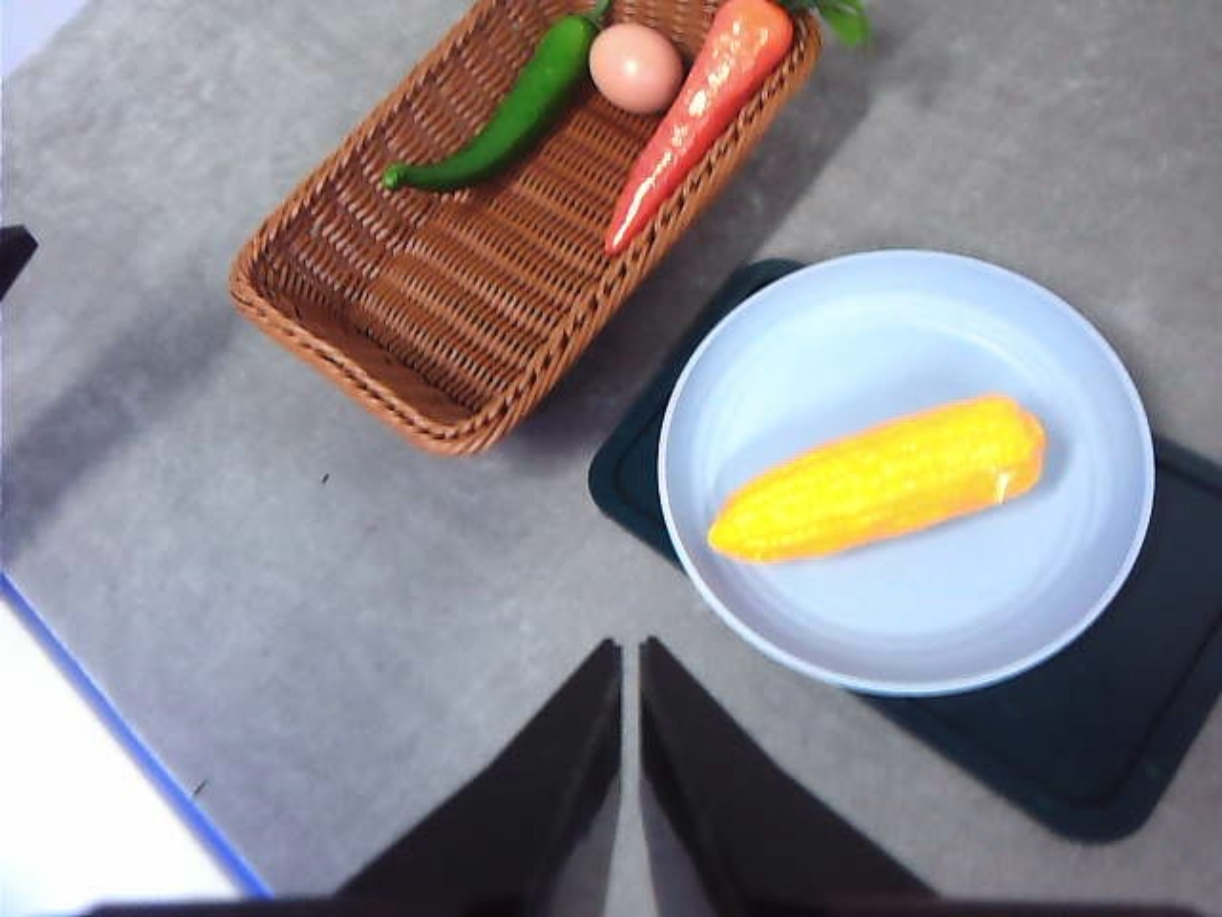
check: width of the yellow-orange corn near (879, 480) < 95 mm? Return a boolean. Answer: true
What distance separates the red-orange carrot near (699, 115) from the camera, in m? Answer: 0.419 m
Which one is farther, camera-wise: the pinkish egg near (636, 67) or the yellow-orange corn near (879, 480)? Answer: the pinkish egg
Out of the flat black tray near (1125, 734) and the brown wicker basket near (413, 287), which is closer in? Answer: the flat black tray
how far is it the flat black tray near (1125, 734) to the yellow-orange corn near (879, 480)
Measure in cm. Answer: 13.2 cm
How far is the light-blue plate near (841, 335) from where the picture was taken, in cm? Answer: 41.3 cm
